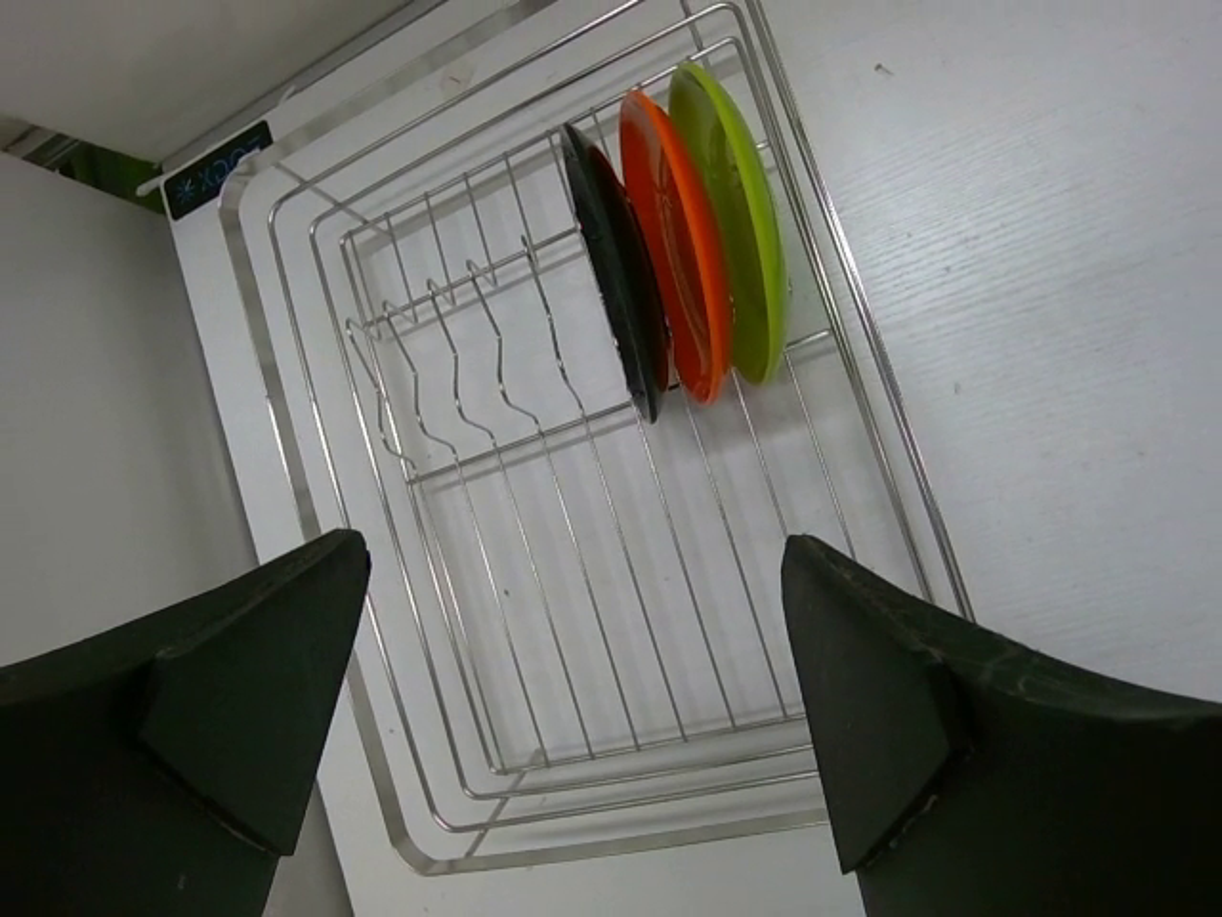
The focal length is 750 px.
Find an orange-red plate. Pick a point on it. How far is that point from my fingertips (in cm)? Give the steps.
Where the fingertips would meet: pixel (569, 550), depth ≈ 14.9 cm
Orange-red plate: pixel (669, 239), depth ≈ 33.8 cm
Ahead = object depth − fingertip depth = 33.8 − 14.9 = 18.9 cm
Right of the fingertips ≈ 3.8 cm
Down from the fingertips ≈ -11.9 cm
Straight-line distance = √(ahead² + right² + down²) = √(18.9² + 3.8² + (-11.9)²) = 22.7 cm
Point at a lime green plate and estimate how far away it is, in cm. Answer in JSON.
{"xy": [736, 211], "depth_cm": 29.9}
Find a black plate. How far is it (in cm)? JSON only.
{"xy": [615, 268], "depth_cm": 30.7}
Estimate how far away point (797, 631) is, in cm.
13.9
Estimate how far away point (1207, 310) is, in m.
0.354
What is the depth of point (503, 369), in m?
0.482
